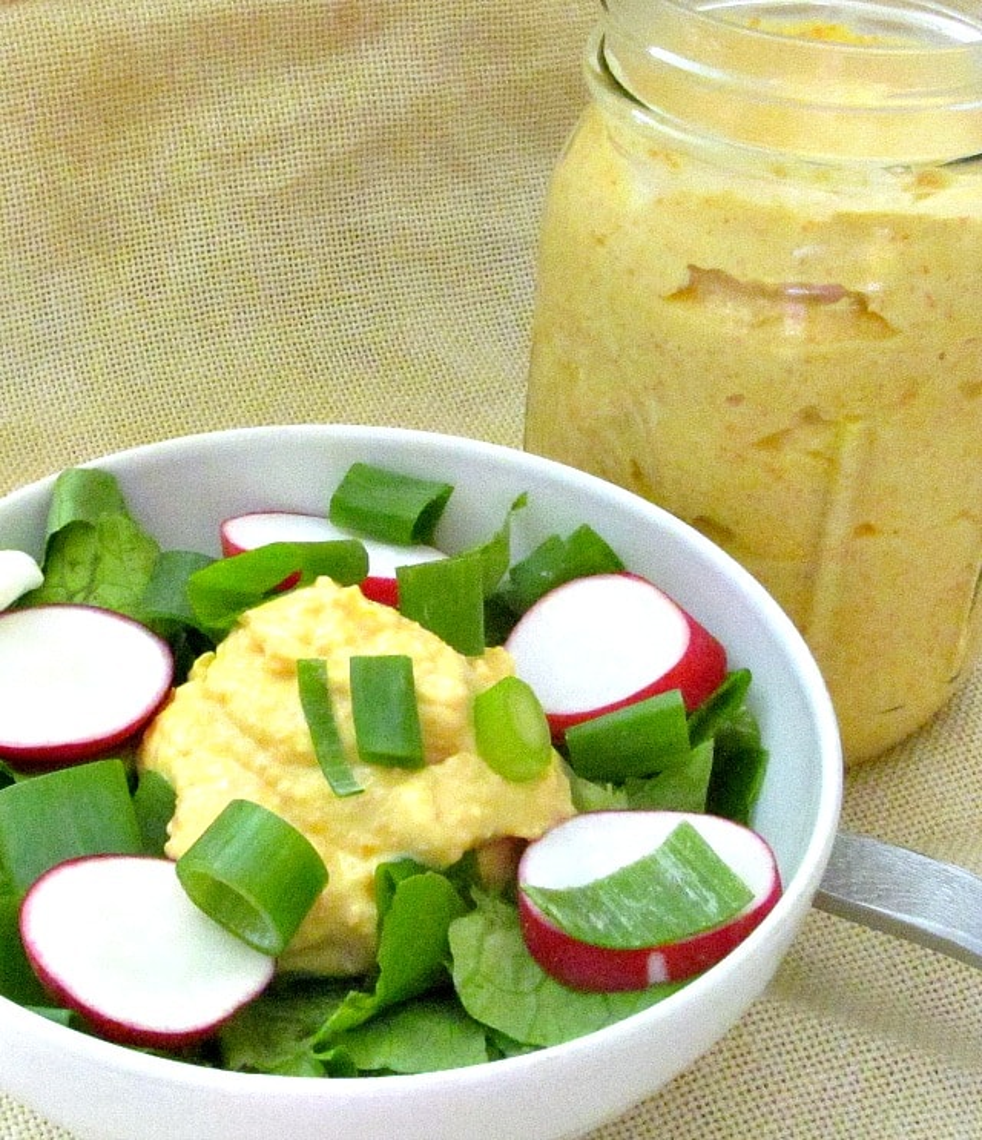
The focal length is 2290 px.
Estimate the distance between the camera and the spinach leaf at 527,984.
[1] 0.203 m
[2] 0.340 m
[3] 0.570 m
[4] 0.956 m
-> [2] 0.340 m
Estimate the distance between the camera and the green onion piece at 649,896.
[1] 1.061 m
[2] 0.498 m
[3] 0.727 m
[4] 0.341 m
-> [4] 0.341 m
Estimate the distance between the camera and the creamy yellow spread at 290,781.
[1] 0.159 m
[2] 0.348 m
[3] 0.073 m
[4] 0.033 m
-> [2] 0.348 m
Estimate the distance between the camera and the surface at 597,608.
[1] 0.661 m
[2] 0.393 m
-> [2] 0.393 m
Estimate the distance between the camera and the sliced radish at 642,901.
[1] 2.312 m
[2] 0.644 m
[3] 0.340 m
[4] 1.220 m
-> [3] 0.340 m
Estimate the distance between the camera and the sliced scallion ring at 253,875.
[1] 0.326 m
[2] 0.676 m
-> [1] 0.326 m
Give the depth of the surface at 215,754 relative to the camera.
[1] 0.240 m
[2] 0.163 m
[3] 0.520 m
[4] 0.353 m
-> [4] 0.353 m
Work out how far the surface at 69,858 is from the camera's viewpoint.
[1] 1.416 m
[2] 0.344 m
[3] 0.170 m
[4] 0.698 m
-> [2] 0.344 m
